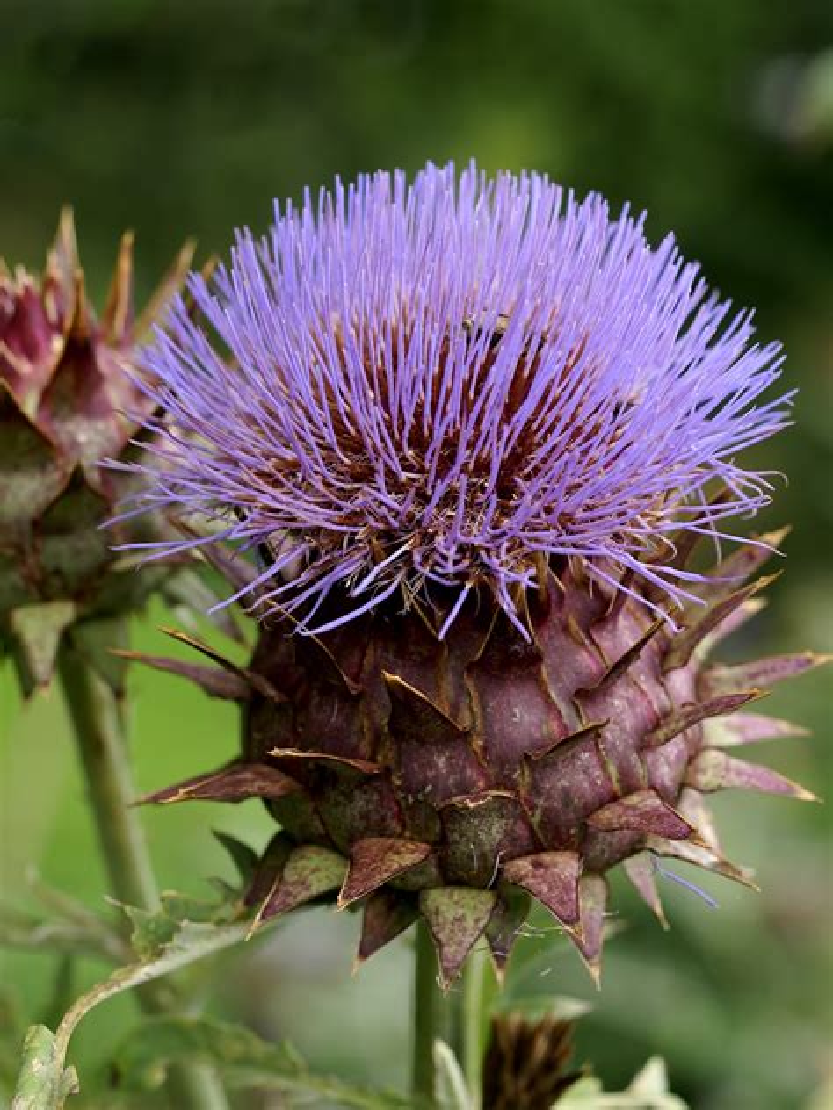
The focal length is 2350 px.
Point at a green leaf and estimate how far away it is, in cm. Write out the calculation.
Location: (53, 1047)
Endpoints: (13, 1103), (246, 921)
Size in pixels = √((246 - 13)² + (1103 - 921)²) = 296 px
Actual size ≈ 3.1 cm
Depth = focal length · actual size / size in pixels = 2350 · 3.1 / 296 = 24.6 cm
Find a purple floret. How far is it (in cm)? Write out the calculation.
Location: (457, 392)
Endpoints: (157, 397), (784, 397)
Size in pixels = 784 - 157 = 627 px
Actual size ≈ 7.0 cm
Depth = focal length · actual size / size in pixels = 2350 · 7.0 / 627 = 26.2 cm
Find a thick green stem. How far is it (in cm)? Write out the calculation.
Location: (108, 782)
Endpoints: (72, 648), (143, 908)
Size in pixels = √((143 - 72)² + (908 - 648)²) = 270 px
Actual size ≈ 3.6 cm
Depth = focal length · actual size / size in pixels = 2350 · 3.6 / 270 = 31.3 cm
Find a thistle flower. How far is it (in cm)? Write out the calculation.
Location: (471, 552)
Endpoints: (429, 165), (507, 952)
Size in pixels = √((507 - 429)² + (952 - 165)²) = 791 px
Actual size ≈ 8.8 cm
Depth = focal length · actual size / size in pixels = 2350 · 8.8 / 791 = 26.1 cm
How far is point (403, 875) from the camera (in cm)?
25.3
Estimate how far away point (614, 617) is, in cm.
26.5
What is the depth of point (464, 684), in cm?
25.7
